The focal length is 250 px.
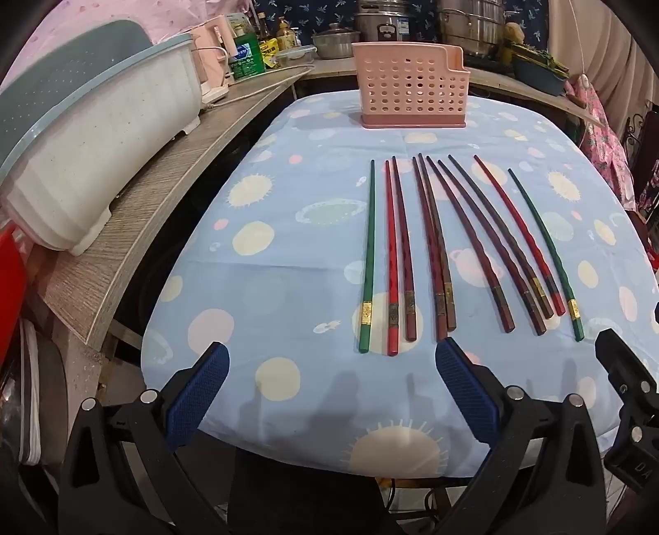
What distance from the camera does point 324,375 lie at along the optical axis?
169 mm

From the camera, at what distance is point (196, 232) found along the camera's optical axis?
0.932ft

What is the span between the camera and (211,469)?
23.8 cm

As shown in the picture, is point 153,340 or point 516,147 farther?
point 516,147

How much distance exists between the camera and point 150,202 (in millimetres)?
234

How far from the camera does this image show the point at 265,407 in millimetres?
159

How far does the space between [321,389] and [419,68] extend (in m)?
0.42

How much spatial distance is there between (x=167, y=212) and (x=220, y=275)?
0.326 feet

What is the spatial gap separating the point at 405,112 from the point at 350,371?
0.38 m

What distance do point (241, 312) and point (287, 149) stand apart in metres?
0.27

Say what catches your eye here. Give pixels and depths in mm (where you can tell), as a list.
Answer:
- wooden counter [136,230]: 208 mm
- pale pink kettle [214,54]
- grey-blue lid [82,60]
- desk [288,255]: 238 mm

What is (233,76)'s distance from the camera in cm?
60.9

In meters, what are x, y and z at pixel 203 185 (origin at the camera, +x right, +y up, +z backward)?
(-0.336, 0.215, -0.586)

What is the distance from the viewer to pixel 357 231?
242 mm

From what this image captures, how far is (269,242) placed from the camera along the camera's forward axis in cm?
25.1

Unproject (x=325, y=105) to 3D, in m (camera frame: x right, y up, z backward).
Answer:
(-0.011, 0.347, -0.465)

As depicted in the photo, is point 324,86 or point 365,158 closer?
point 365,158

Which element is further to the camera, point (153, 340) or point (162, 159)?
point (162, 159)
